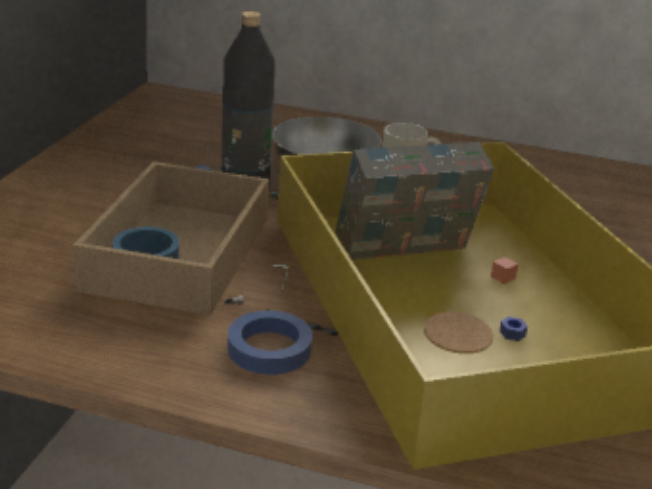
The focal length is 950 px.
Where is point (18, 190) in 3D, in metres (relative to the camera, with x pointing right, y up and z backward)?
(-0.525, 0.092, -1.619)

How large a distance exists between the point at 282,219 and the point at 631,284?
547 millimetres

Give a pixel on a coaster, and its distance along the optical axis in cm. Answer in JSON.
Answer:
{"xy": [459, 332], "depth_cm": 131.9}

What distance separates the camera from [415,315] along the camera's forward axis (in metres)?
1.36

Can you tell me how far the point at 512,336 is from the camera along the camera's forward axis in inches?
51.78

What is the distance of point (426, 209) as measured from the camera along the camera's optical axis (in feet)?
4.74

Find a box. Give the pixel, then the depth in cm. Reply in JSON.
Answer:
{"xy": [413, 198], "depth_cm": 141.7}

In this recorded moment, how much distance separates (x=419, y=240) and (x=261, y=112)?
0.35 meters

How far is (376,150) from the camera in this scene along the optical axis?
1.41 m

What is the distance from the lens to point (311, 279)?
1.41 m

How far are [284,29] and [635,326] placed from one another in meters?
1.01

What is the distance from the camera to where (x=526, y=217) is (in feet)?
5.19

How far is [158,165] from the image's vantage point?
5.157ft

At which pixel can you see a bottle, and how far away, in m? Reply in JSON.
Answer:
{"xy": [248, 102], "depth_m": 1.585}

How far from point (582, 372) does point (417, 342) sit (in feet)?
0.87

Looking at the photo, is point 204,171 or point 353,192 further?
point 204,171

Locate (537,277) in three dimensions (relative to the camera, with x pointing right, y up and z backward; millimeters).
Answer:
(326, -49, -1475)

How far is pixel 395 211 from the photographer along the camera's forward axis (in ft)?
4.69
